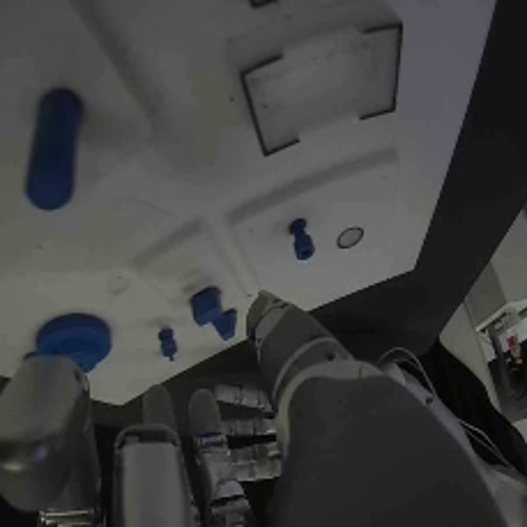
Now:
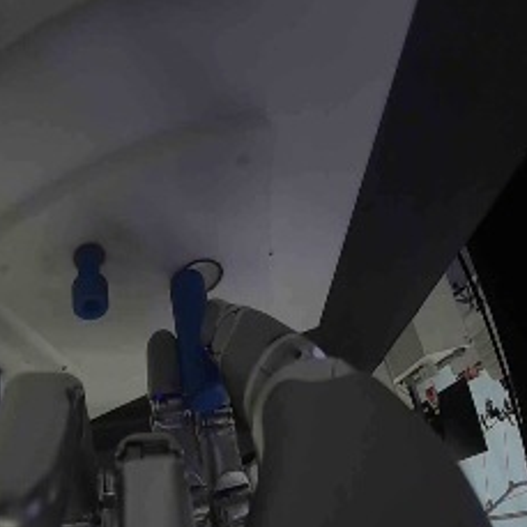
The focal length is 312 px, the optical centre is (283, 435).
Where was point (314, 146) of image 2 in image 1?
[419, 165]
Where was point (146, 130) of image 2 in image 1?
[339, 164]
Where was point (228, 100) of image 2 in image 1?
[379, 149]
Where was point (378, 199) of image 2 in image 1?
[456, 186]
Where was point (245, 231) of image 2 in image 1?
[379, 212]
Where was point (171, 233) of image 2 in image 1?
[342, 214]
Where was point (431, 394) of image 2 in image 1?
[513, 344]
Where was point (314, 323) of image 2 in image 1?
[411, 265]
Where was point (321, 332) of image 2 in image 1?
[414, 274]
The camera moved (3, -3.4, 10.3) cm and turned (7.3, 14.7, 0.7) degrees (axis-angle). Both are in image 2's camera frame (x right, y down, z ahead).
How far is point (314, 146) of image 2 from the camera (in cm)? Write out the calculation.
In image 1: (419, 165)
Lens distortion: too large to triangulate
Depth by eye ≈ 10.0 cm
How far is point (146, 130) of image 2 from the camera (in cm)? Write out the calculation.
In image 1: (339, 164)
Lens distortion: too large to triangulate
Depth by eye ≈ 7.0 cm
